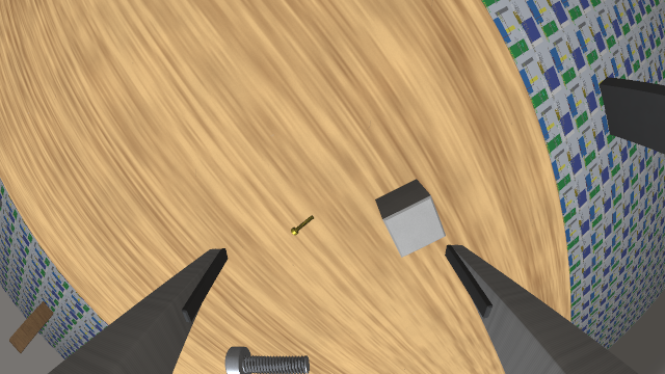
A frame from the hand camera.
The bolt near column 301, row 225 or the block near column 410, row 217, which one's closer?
block
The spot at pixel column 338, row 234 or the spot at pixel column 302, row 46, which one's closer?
spot at pixel column 302, row 46
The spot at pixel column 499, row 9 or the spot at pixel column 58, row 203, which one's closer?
spot at pixel column 58, row 203
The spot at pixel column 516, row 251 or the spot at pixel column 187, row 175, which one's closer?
spot at pixel column 187, row 175
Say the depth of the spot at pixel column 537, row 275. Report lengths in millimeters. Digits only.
225
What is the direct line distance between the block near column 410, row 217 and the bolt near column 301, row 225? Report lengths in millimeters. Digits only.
76
